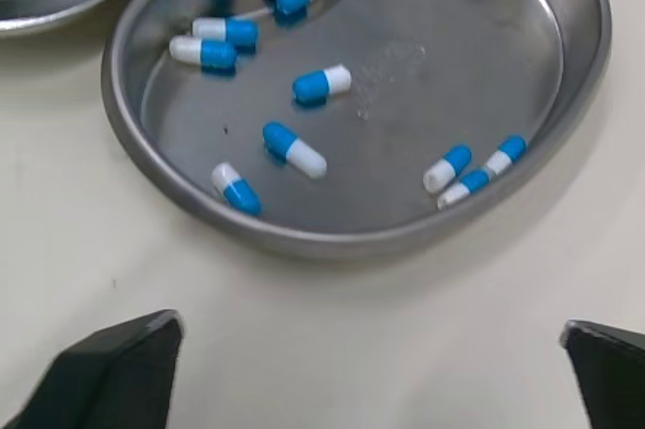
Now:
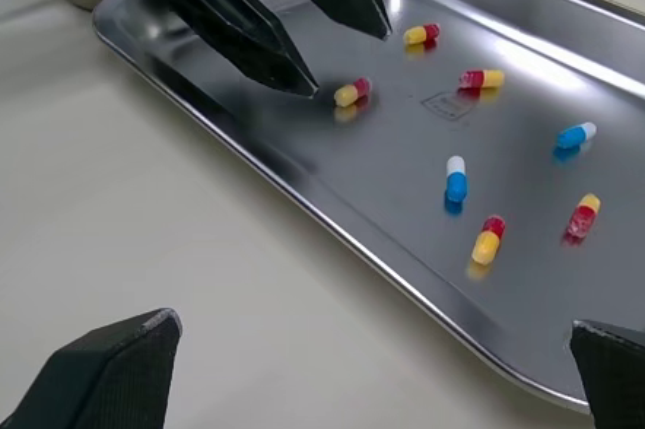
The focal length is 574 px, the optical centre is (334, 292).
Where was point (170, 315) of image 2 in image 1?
on the gripper
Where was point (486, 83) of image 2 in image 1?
out of view
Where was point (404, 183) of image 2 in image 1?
out of view
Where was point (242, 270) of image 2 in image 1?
out of view
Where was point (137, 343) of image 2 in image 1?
on the gripper
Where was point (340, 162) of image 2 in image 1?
out of view
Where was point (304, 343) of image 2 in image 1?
out of view
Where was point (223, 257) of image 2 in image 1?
out of view
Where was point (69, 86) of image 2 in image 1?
out of view
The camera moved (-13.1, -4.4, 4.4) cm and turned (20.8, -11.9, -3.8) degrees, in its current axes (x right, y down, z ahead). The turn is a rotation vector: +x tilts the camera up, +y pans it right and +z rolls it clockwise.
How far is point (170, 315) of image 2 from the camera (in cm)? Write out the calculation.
Match in image 1: it moves with the camera, so can't triangulate
Depth ≈ 10.1 cm
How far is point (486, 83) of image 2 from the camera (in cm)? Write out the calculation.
Match in image 1: out of view, so can't triangulate
Depth ≈ 27.3 cm
